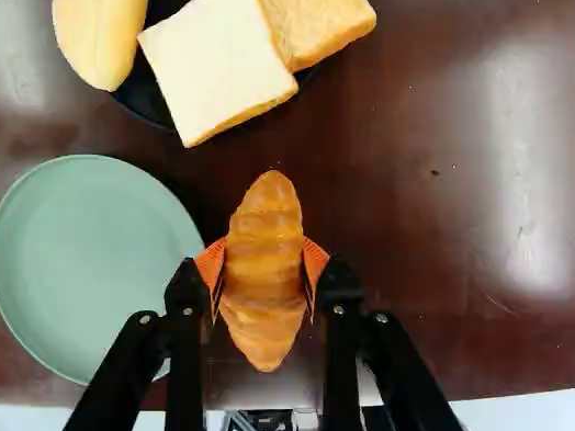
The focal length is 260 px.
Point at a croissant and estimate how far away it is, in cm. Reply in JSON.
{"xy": [263, 305], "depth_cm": 16.1}
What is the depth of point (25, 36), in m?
0.27
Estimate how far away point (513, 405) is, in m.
1.00
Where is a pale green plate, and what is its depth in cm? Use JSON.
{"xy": [90, 238], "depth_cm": 28.8}
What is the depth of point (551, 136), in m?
0.23
